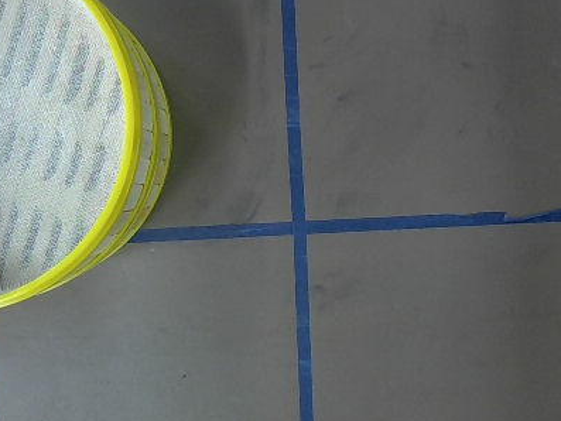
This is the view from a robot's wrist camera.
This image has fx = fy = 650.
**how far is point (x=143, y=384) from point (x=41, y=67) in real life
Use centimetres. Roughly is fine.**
25 cm

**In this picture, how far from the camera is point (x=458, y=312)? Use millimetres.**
496 mm

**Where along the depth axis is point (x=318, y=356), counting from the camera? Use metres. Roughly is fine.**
0.50 m

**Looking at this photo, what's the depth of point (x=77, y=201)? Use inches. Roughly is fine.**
16 in

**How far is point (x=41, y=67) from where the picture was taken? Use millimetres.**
395 mm

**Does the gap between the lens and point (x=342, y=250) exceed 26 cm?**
yes

